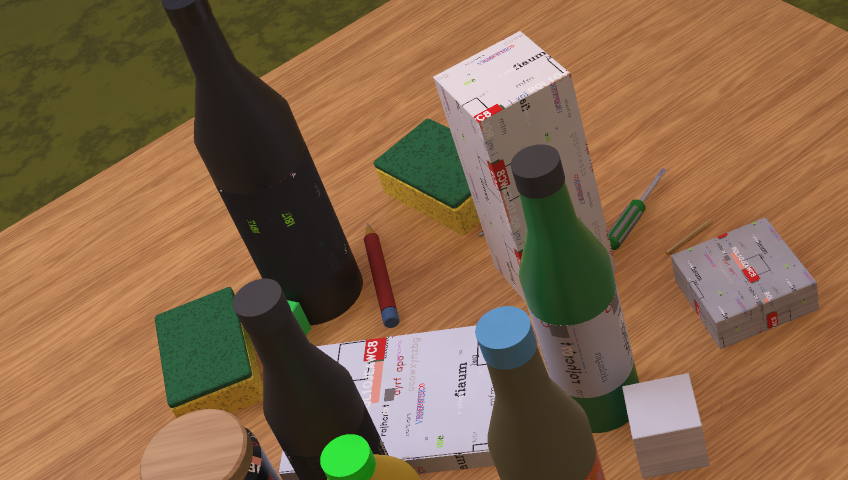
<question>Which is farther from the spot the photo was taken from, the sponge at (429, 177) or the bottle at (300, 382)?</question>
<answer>the sponge</answer>
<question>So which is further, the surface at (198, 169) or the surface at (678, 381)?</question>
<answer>the surface at (198, 169)</answer>
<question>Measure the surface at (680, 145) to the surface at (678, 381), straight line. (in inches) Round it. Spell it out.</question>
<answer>twelve inches</answer>
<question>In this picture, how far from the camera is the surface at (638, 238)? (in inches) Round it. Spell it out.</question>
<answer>forty inches</answer>
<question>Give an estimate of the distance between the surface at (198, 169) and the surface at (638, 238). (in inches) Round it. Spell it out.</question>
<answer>eighteen inches</answer>
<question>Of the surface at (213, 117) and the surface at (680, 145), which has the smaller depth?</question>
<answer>the surface at (213, 117)</answer>
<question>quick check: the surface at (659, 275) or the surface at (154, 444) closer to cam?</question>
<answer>the surface at (154, 444)</answer>
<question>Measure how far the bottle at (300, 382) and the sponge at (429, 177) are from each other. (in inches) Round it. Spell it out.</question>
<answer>fourteen inches</answer>
